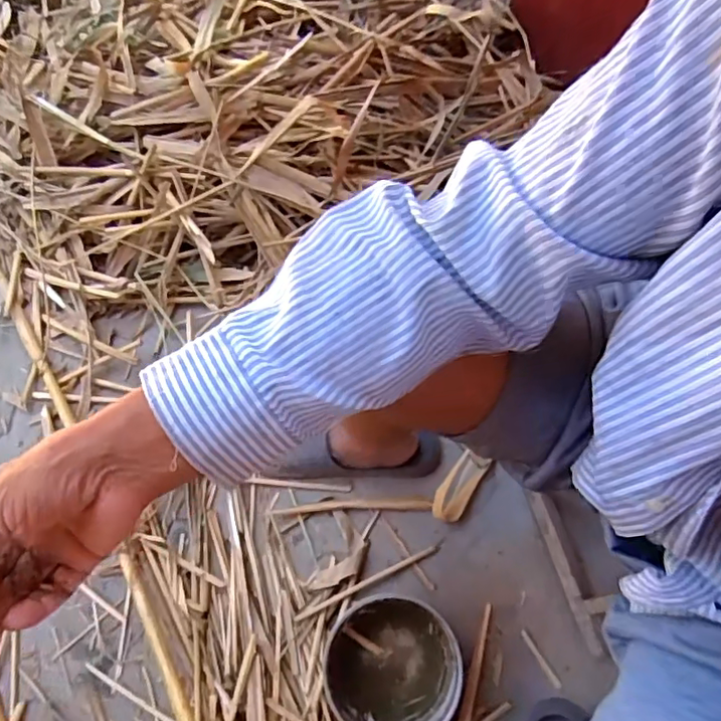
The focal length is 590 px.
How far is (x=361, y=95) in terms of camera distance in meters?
0.872

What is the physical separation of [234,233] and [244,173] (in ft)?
0.334

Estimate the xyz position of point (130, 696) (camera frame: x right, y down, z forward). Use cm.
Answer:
(-28.8, 41.9, 73.5)

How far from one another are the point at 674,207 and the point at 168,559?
725 millimetres

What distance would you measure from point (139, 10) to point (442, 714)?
1.193 meters

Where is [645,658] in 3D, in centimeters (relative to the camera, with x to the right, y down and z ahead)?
(21.3, 22.3, 44.4)

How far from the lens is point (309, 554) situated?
2.612 feet

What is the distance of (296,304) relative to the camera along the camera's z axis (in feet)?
1.118

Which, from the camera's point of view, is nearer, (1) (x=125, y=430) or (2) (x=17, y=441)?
(1) (x=125, y=430)

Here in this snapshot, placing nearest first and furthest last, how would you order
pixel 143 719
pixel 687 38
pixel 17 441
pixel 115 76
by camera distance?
1. pixel 687 38
2. pixel 143 719
3. pixel 17 441
4. pixel 115 76

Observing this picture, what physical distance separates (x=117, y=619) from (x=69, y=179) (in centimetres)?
66.9

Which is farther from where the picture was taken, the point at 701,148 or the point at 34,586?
the point at 34,586

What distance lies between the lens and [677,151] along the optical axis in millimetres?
243

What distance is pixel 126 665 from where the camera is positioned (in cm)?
74.6

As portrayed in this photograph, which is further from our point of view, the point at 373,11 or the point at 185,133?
the point at 373,11

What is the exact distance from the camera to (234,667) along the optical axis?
729mm

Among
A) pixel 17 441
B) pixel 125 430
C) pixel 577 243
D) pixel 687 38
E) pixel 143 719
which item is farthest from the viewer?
pixel 17 441

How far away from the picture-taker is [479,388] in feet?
1.445

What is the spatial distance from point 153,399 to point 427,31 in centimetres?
96.6

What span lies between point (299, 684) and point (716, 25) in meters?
0.766

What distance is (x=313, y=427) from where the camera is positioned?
0.361 metres

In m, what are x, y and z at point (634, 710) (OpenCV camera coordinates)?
(0.189, 0.242, 0.410)

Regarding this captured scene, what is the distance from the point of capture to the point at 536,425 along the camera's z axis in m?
0.483
